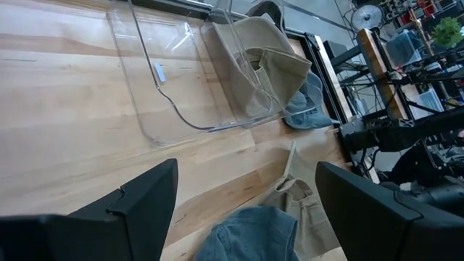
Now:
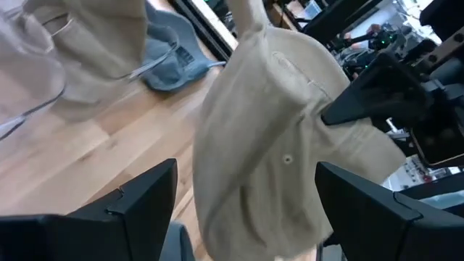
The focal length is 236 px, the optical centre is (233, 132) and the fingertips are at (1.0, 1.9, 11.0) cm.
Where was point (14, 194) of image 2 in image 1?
[203, 158]
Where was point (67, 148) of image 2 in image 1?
[235, 142]
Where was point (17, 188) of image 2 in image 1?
[207, 155]
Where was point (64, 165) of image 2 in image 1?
[232, 151]
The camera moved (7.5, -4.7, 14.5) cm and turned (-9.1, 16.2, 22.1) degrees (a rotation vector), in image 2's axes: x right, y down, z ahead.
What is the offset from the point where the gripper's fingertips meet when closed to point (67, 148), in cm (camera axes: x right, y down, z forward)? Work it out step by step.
In image 1: (235, 142)
Lens distortion: small
Without the rotation = (235, 142) rotated by (9.1, -16.2, -22.1) degrees = (164, 116)
Parallax in x = 164 - 67 = 97 px
Pixels from centre = 164 - 233 = -69 px
Depth = (focal length * move right - pixels from centre * move ahead) / parallax = (236 * 7.5 - (-69) * 14.5) / 97 = (1770 - (-1000.5)) / 97 = 2770.5 / 97 = 28.6 cm
Right of the camera ~ -20.4 cm
Down from the camera ~ 2.1 cm
From the fingertips = (right, down, depth) - fingertips = (-20.4, 2.1, 28.6) - (1.0, 1.9, 11.0) = (-21.4, 0.2, 17.6) cm
Between the fingers? no
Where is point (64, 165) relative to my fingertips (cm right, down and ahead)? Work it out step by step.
In image 1: (232, 151)
Lens distortion: small
Without the rotation = (232, 151) rotated by (9.1, -16.2, -22.1) degrees = (165, 126)
Parallax in x = 165 - 64 = 101 px
Pixels from centre = 165 - 233 = -68 px
Depth = (focal length * move right - pixels from centre * move ahead) / parallax = (236 * 7.5 - (-68) * 14.5) / 101 = (1770 - (-986)) / 101 = 2756 / 101 = 27.3 cm
Right of the camera ~ -19.8 cm
Down from the camera ~ 3.9 cm
From the fingertips = (right, down, depth) - fingertips = (-19.8, 3.9, 27.3) - (1.0, 1.9, 11.0) = (-20.8, 2.0, 16.3) cm
Between the fingers? no
